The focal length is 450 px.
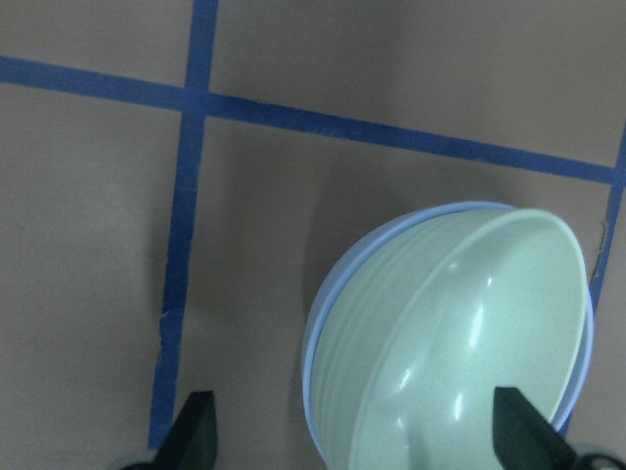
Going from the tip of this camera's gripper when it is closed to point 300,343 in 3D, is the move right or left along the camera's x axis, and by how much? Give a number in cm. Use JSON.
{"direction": "left", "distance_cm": 2.0}

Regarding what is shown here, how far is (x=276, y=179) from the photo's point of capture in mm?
206

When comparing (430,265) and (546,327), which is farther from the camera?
(546,327)

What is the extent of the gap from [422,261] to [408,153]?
0.262 ft

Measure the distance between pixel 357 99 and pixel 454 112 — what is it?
0.05m

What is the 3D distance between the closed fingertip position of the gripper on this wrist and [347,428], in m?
0.01

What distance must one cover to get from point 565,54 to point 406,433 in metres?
0.21

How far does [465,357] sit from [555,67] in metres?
0.16

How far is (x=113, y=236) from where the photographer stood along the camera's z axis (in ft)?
0.63

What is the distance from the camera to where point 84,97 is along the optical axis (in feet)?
0.59

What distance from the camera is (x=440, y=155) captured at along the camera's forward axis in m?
0.23

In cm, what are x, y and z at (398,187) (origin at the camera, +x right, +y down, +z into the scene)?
(4.1, -2.4, 22.3)

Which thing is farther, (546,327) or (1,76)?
(546,327)

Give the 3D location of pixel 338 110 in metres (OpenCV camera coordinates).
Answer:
(0.011, -0.059, 0.210)

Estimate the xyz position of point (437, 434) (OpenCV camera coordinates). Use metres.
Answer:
(0.061, 0.098, 0.225)

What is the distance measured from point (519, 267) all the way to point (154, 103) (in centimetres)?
17.8

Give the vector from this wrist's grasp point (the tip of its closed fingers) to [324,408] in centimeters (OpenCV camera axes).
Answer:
(-0.9, 0.5, 0.4)

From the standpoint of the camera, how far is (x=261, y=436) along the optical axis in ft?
0.75

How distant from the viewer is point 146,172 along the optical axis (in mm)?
192

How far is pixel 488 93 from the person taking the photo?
0.756 feet

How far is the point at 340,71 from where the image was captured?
207 millimetres

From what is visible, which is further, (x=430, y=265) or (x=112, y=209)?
(x=112, y=209)

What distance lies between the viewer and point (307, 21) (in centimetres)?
19.9

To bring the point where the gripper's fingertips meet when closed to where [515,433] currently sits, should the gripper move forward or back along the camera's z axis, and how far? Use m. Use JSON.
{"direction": "back", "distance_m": 0.032}

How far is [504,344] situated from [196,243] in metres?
0.16

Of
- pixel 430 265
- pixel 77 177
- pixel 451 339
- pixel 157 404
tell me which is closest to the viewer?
pixel 430 265

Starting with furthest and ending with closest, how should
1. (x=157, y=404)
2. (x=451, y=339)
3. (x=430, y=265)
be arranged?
(x=451, y=339), (x=157, y=404), (x=430, y=265)
